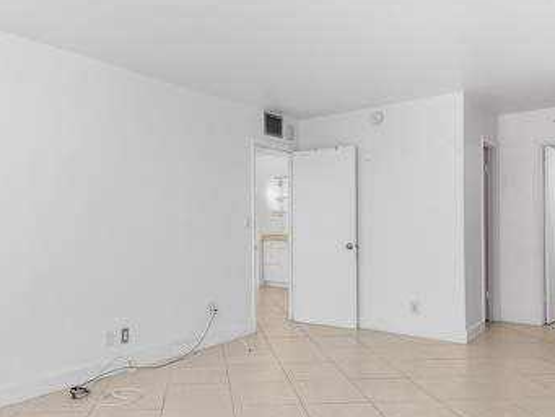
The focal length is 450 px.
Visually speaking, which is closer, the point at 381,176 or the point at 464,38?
the point at 464,38

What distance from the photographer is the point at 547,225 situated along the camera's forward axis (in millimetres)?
5586

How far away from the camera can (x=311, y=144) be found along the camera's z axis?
5.63 m

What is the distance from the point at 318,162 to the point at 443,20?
255cm

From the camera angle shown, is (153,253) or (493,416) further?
(153,253)

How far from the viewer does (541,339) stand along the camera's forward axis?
490 cm

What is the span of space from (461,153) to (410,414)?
272cm

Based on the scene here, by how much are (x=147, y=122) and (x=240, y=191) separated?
1.31 meters

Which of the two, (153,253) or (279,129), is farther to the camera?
(279,129)

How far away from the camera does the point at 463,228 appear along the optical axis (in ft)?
15.2

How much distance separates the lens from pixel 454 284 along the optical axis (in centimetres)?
465

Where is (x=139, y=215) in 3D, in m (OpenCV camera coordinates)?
(-1.18, 0.06, 3.71)

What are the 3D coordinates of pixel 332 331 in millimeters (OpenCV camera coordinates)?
(588, 1365, 5038)

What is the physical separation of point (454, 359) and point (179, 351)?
96.0 inches

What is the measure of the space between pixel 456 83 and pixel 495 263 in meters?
2.49

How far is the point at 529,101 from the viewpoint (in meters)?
5.18

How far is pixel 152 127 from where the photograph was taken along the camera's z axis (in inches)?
152

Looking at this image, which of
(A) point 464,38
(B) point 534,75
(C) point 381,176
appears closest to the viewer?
(A) point 464,38

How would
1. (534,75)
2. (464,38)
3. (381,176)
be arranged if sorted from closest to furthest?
(464,38) → (534,75) → (381,176)

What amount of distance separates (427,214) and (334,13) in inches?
104

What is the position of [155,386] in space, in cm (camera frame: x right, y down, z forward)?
(-91, 132, 322)

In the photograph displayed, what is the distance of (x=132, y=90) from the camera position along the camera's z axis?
3706 millimetres

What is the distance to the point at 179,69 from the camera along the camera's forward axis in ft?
12.1
